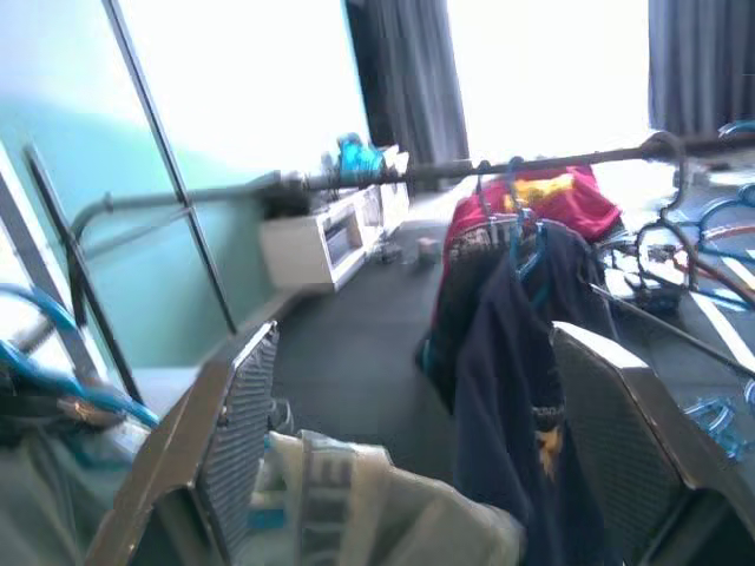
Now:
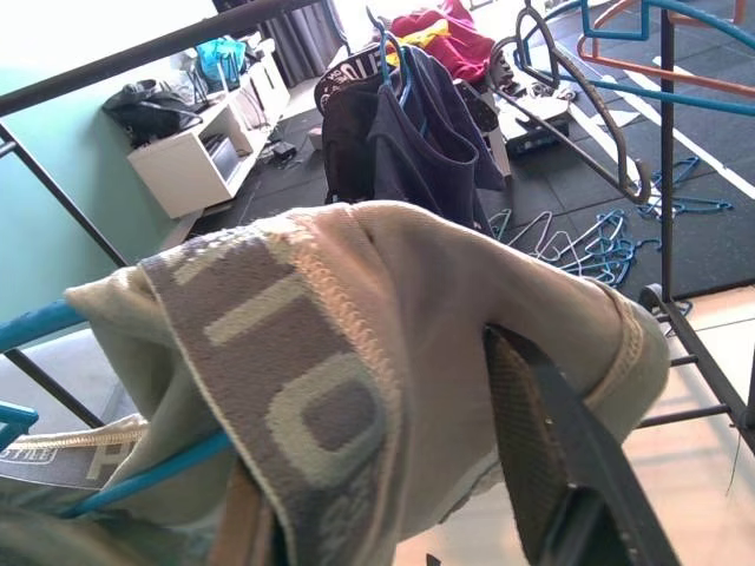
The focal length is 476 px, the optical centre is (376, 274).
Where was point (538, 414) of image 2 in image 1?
on the gripper
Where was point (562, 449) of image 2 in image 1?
on the gripper
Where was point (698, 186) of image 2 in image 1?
out of view
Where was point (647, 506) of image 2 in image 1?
on the gripper
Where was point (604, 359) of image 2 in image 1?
out of view
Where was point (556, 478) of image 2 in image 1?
on the gripper
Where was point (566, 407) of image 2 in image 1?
on the gripper
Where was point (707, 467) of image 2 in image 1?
out of view
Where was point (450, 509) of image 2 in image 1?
out of view
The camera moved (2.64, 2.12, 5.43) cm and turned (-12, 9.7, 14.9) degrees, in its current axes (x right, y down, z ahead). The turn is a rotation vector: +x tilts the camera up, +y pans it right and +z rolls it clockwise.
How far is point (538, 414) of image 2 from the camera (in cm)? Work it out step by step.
In image 1: it moves with the camera, so can't triangulate
Estimated depth ≈ 7.5 cm
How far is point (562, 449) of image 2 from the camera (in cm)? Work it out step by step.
In image 1: it moves with the camera, so can't triangulate
Estimated depth ≈ 6.8 cm
